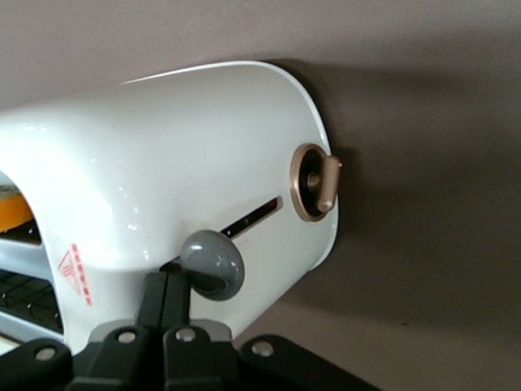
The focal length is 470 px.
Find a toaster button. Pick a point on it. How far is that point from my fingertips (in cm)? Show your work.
Where the fingertips would meet: pixel (172, 292), depth ≈ 15.5 cm
Toaster button: pixel (214, 263), depth ≈ 15.3 cm
Forward = object depth − fingertip depth = 15.3 − 15.5 = -0.2 cm
Right of the fingertips ≈ 1.4 cm
Down from the fingertips ≈ -1.0 cm
Distance = √(forward² + right² + down²) = √((-0.2)² + 1.4² + (-1.0)²) = 1.7 cm
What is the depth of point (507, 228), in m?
0.223
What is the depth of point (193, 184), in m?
0.179
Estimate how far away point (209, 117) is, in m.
0.204
